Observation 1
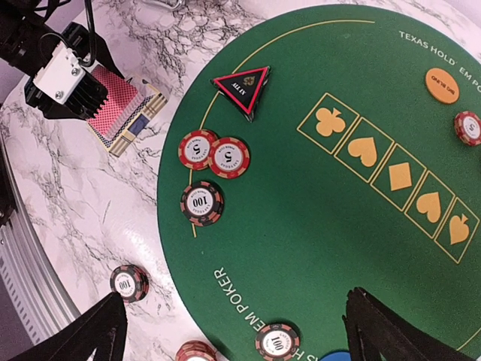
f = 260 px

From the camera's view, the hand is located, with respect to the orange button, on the left.
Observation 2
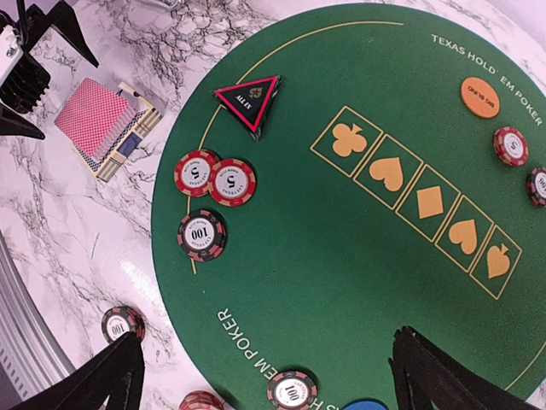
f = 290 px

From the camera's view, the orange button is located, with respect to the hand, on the right.
